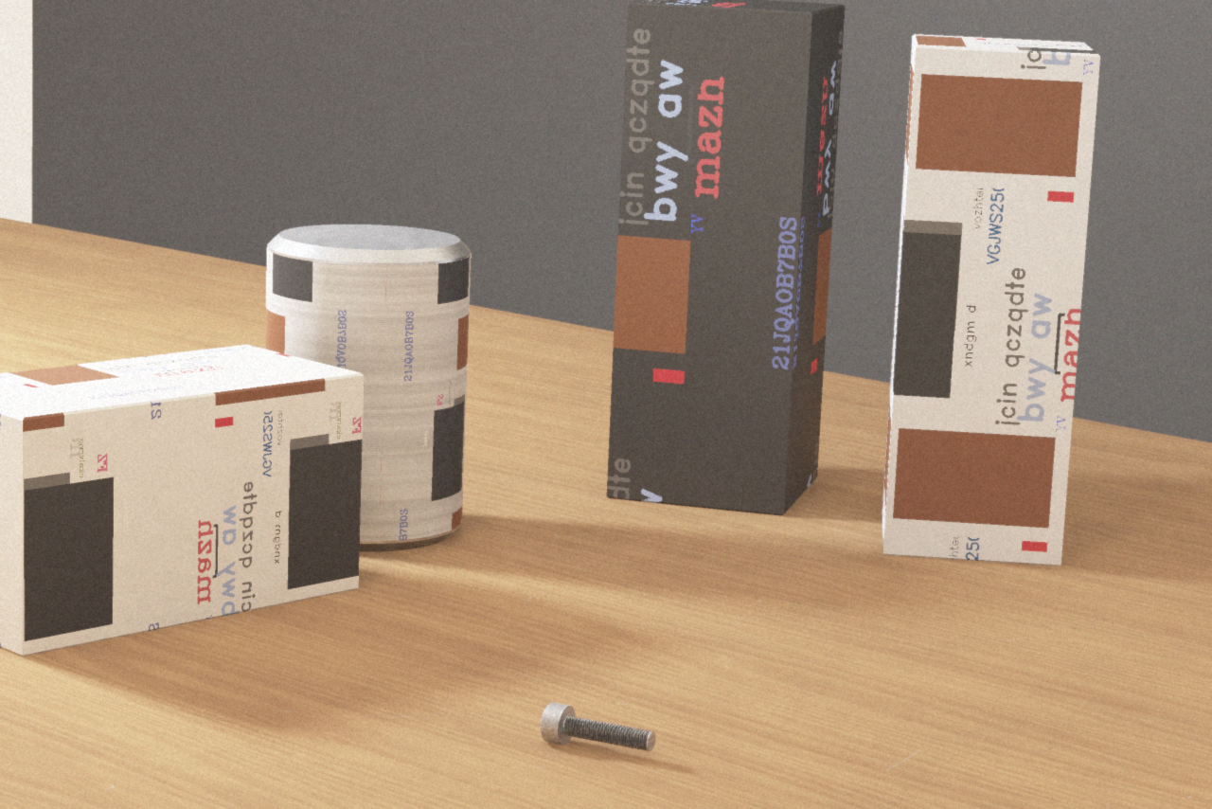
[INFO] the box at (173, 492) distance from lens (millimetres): 882
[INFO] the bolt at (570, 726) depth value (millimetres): 787
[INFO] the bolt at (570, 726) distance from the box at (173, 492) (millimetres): 172
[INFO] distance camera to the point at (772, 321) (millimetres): 1065
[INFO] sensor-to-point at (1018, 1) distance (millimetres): 1581
